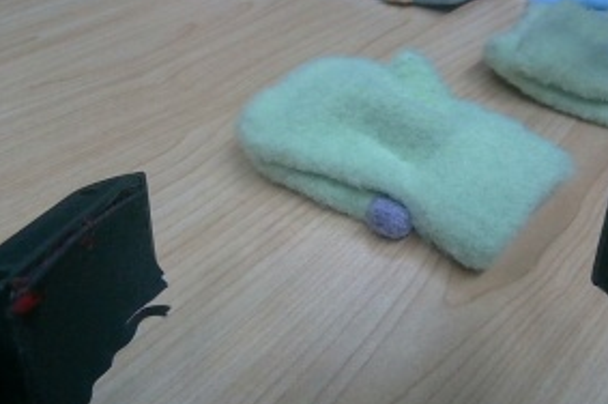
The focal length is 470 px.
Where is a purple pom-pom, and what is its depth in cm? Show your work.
Pixel: (389, 222)
Endpoints: (368, 209), (409, 229)
Size in pixels = √((409 − 368)² + (229 − 209)²) = 46 px
Actual size ≈ 1.5 cm
Distance from the camera = focal length × actual size / size in pixels = 470 × 1.5 / 46 = 15.3 cm
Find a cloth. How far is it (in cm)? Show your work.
Pixel: (357, 132)
Endpoints: (276, 84), (536, 208)
Size in pixels = √((536 − 276)² + (208 − 84)²) = 288 px
Actual size ≈ 10.5 cm
Distance from the camera = focal length × actual size / size in pixels = 470 × 10.5 / 288 = 17.1 cm
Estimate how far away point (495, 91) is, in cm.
22.5
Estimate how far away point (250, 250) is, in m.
0.159
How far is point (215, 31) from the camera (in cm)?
27.9
